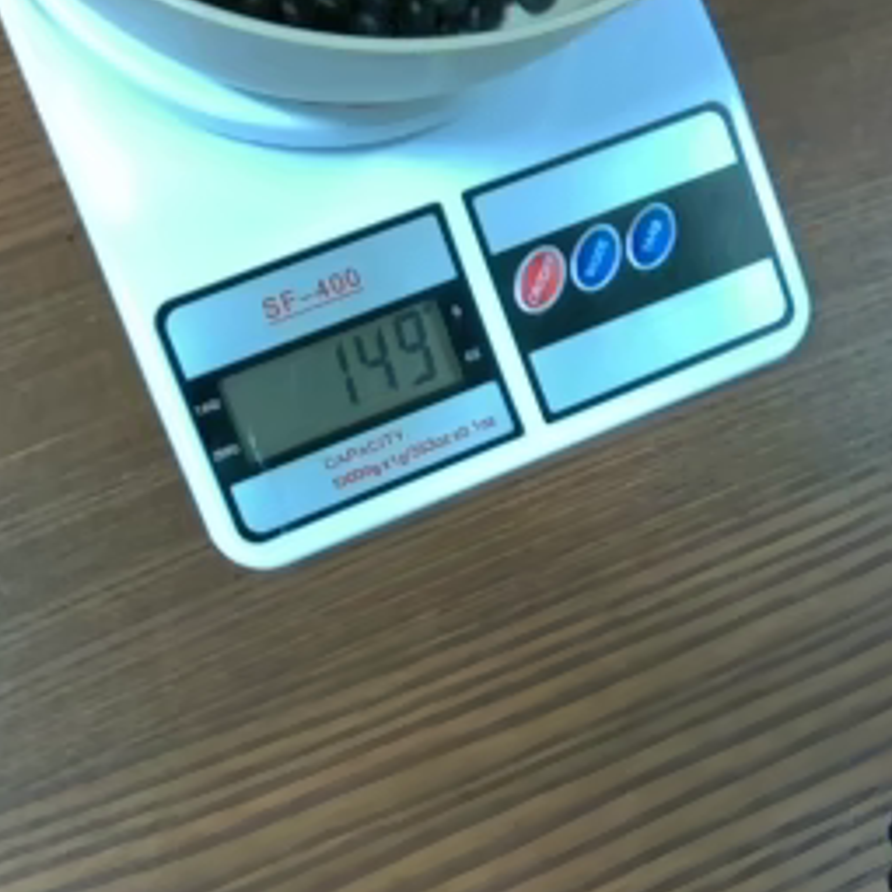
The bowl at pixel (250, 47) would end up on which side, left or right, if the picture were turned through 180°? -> right
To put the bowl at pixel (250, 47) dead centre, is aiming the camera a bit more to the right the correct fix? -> no
